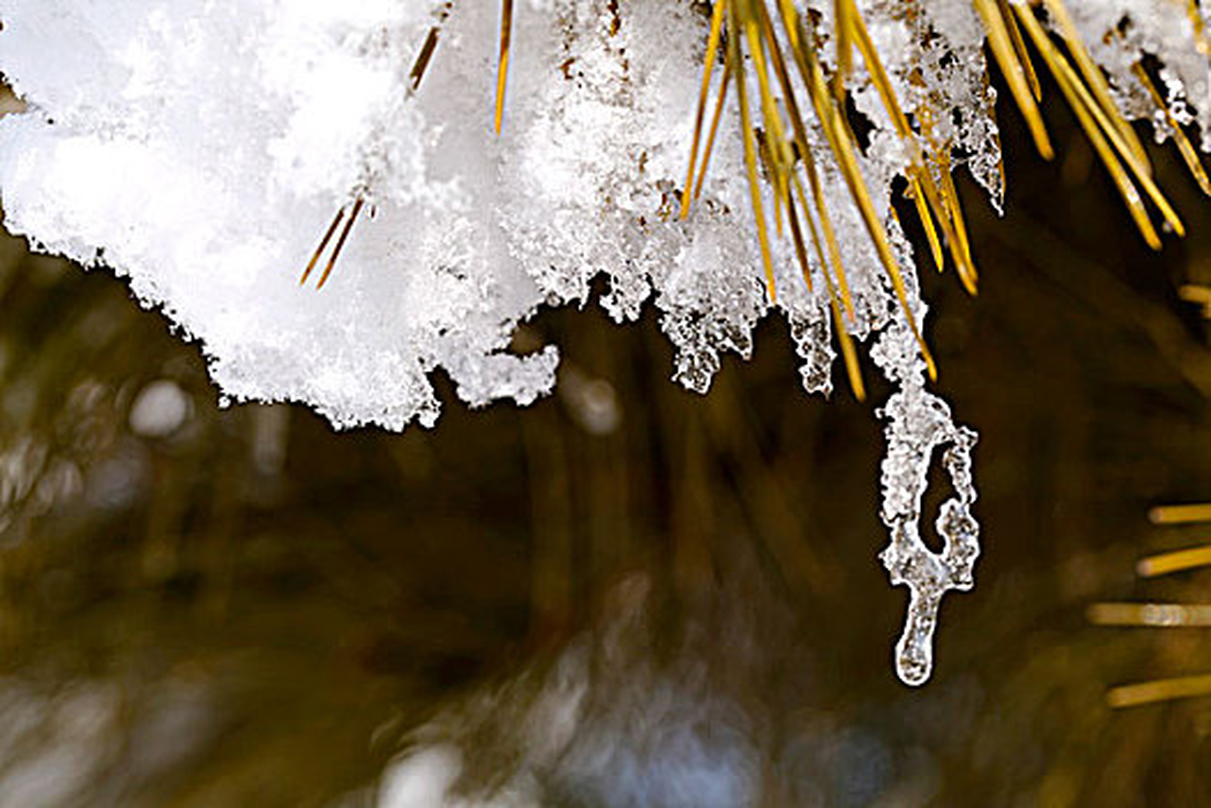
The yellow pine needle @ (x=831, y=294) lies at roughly 19.7 cm from the camera.
